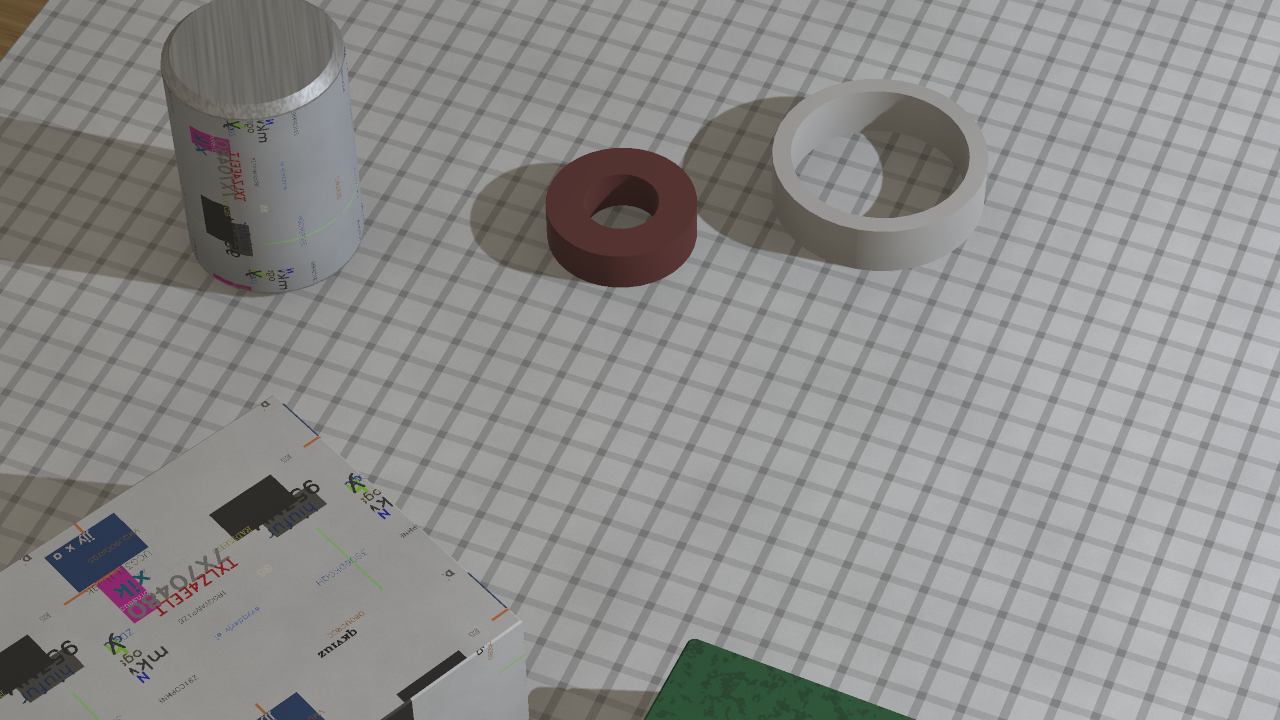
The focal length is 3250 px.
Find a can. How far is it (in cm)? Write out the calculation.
Pixel: (264, 142)
Endpoints: (175, 154), (354, 134)
Apparent size = sqrt((354 - 175)^2 + (154 - 134)^2) = 180 px
Physical size ≈ 7.3 cm
Distance = focal length * physical size / apparent size = 3250 * 7.3 / 180 = 131.8 cm
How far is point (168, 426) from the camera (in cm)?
131.7
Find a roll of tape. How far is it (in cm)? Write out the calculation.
Pixel: (871, 233)
Endpoints: (772, 175), (986, 175)
Apparent size = 986 - 772 = 214 px
Physical size ≈ 9.0 cm
Distance = focal length * physical size / apparent size = 3250 * 9.0 / 214 = 136.7 cm
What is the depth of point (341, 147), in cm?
132.5
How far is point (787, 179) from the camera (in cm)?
137.2
